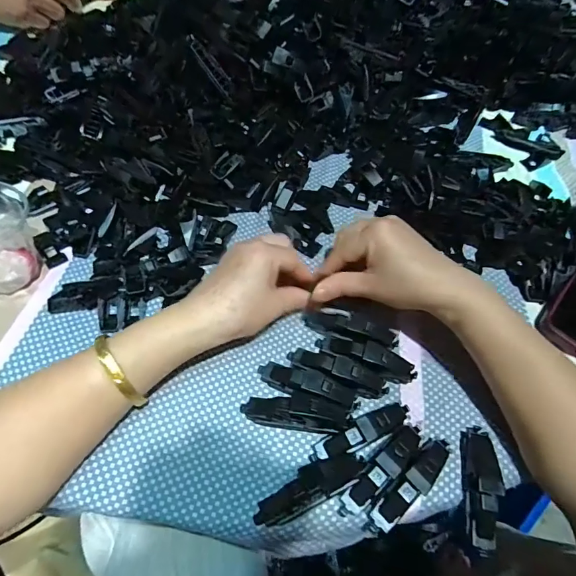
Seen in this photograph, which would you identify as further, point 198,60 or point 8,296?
point 198,60

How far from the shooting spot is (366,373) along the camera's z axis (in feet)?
1.05

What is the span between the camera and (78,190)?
0.41 metres

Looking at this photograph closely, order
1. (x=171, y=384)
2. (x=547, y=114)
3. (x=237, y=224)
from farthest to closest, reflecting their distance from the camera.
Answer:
(x=547, y=114) > (x=237, y=224) > (x=171, y=384)

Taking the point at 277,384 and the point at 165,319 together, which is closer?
the point at 165,319

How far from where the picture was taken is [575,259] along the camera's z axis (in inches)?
15.38

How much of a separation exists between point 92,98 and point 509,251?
46.5 cm

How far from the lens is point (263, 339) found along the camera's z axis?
0.34 m

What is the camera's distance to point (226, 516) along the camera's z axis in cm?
27.4

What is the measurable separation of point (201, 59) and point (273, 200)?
171mm

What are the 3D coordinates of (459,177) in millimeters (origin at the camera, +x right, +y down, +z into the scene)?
(187, -121, 444)

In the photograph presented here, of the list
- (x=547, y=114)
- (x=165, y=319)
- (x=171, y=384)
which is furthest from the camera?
(x=547, y=114)

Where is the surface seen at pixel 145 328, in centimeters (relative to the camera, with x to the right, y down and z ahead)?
(-9.8, 2.8, 28.1)

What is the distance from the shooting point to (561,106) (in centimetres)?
53.1

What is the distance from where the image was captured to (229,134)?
42.7cm

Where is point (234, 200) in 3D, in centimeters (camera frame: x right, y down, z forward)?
(-5.5, -8.9, 41.4)

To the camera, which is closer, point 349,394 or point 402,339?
point 349,394

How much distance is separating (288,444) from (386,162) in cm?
32.5

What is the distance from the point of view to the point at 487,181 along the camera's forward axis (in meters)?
0.44

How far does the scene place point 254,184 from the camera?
419mm

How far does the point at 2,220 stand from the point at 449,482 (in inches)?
17.30

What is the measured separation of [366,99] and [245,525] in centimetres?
46.2

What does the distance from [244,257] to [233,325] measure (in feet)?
0.17
